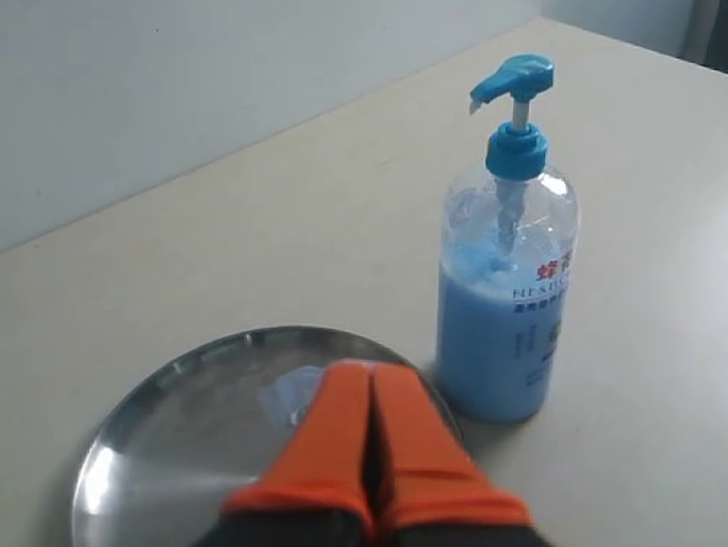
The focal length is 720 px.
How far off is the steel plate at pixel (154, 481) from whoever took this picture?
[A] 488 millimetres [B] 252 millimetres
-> [A] 488 millimetres
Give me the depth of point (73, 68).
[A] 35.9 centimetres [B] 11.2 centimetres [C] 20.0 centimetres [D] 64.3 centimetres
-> [D] 64.3 centimetres
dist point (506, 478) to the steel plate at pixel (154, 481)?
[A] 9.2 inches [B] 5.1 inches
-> [A] 9.2 inches
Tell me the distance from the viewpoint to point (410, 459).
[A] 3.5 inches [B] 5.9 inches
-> [A] 3.5 inches
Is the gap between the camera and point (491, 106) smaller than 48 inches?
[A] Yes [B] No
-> [A] Yes
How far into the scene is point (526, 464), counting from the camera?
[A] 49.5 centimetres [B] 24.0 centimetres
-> [A] 49.5 centimetres
